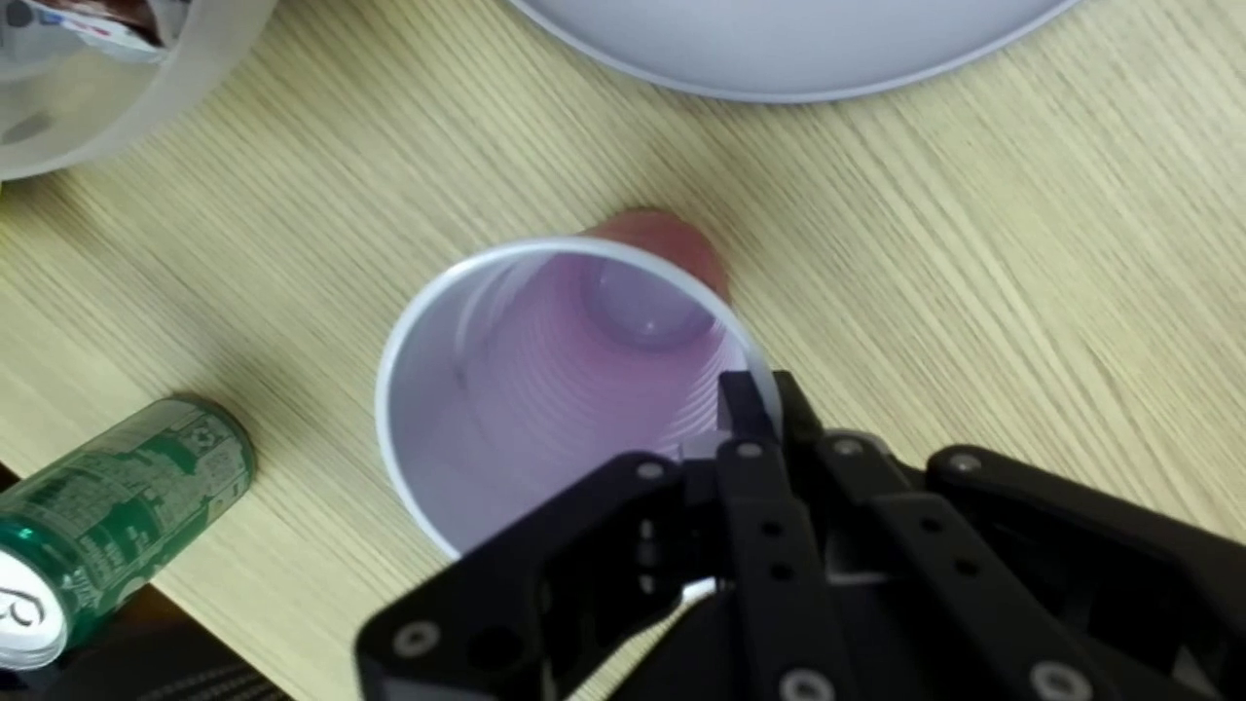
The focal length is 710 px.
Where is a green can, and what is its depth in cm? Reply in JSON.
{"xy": [136, 507], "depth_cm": 25.7}
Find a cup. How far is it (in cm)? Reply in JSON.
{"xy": [545, 389], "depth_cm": 21.8}
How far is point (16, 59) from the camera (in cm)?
23.6
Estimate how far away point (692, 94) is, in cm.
23.8
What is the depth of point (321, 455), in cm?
31.9
